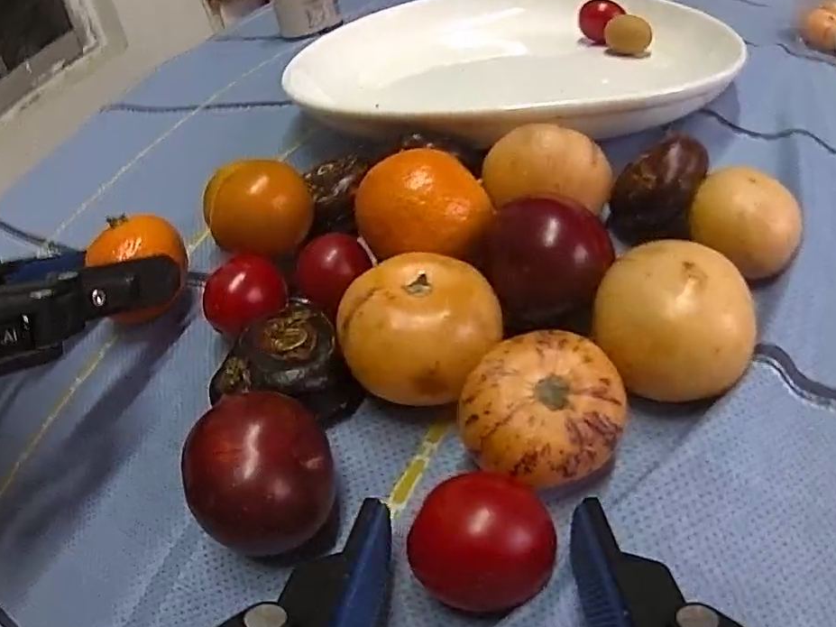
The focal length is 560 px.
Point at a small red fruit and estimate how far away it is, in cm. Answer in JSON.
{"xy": [479, 539], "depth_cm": 10.9}
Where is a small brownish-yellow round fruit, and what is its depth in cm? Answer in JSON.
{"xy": [745, 213], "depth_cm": 16.2}
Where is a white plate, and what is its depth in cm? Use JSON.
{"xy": [484, 62], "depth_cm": 31.0}
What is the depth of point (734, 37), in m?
0.241
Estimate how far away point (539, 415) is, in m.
0.122
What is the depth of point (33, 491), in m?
0.159
